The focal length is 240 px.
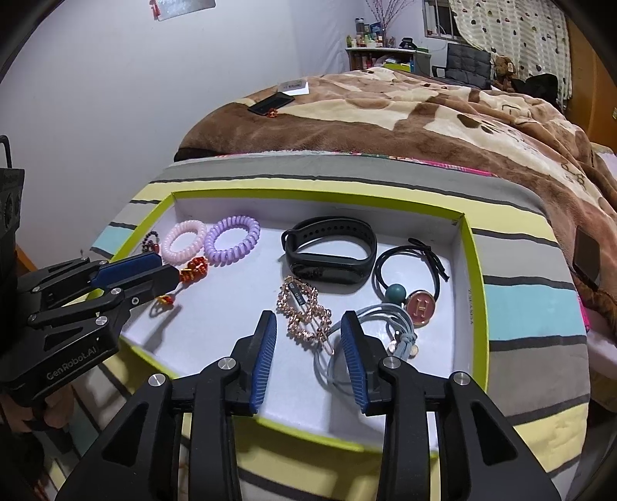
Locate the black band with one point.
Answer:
[331,251]

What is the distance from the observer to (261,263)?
6.92 inches

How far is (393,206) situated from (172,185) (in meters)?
0.31

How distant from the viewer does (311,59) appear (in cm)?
148.4

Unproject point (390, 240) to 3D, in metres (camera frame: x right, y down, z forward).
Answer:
(0.063, -0.014, 0.170)

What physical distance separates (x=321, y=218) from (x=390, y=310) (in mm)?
84

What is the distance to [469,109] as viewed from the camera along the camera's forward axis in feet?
1.81

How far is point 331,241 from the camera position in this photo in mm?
179

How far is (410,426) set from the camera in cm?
4.8

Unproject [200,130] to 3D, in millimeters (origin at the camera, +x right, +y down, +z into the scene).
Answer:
(-341, -411, 626)

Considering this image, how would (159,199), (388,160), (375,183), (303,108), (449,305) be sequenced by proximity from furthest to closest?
(303,108) → (159,199) → (388,160) → (375,183) → (449,305)

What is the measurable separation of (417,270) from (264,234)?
0.407 feet

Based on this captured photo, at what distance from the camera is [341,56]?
164.7 centimetres

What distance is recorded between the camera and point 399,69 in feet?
4.88

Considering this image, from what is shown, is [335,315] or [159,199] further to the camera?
[159,199]

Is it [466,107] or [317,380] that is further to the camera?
[466,107]

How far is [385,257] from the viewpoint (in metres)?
0.16

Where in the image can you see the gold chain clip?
(304, 310)

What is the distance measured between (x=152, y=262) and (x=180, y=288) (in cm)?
3.2
